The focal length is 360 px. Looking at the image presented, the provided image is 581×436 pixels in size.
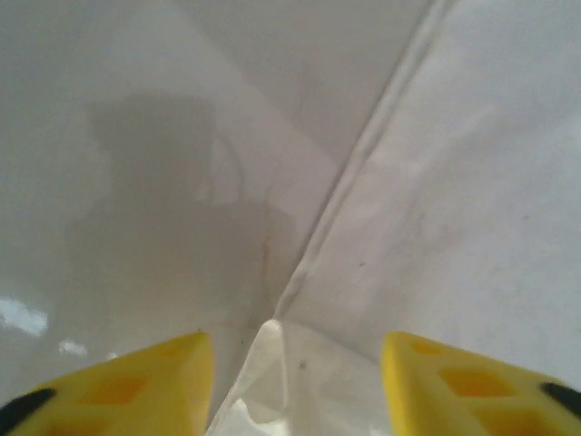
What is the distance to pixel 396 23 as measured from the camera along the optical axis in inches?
4.37

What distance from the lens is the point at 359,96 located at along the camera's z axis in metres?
0.11

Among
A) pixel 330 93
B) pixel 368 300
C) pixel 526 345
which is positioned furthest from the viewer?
pixel 526 345

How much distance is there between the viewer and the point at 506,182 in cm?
14.0

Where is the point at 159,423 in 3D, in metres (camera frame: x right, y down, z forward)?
(-0.023, 0.035, 0.061)

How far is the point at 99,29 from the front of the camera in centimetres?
8.6

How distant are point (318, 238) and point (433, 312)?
0.06 meters

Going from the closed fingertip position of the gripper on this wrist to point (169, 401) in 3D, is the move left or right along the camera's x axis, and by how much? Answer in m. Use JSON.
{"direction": "left", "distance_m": 0.024}

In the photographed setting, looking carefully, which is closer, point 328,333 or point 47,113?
point 47,113

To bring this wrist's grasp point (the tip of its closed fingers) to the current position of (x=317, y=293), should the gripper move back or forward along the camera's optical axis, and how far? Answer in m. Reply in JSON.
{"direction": "forward", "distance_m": 0.029}

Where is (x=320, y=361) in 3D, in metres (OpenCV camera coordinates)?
(0.010, 0.052, 0.128)

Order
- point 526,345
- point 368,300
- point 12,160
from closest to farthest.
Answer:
point 12,160 < point 368,300 < point 526,345

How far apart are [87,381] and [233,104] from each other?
0.07 metres

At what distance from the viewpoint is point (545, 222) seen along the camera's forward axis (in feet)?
0.50

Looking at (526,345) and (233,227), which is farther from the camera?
(526,345)

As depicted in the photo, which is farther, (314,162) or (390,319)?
(390,319)

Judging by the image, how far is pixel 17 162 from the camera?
0.09 meters

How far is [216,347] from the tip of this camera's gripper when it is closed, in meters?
0.03

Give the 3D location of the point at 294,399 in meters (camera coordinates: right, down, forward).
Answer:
(0.001, 0.066, 0.128)

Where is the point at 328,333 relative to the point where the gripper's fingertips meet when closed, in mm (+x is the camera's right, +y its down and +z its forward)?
(12, 6, 33)

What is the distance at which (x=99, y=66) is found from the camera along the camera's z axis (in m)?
0.09

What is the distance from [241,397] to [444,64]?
132mm

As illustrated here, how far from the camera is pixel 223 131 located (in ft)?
0.33

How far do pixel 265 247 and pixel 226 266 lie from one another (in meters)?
0.01

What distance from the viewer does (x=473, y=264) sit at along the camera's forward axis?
0.469ft

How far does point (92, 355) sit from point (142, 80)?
78 mm

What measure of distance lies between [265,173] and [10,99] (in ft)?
0.21
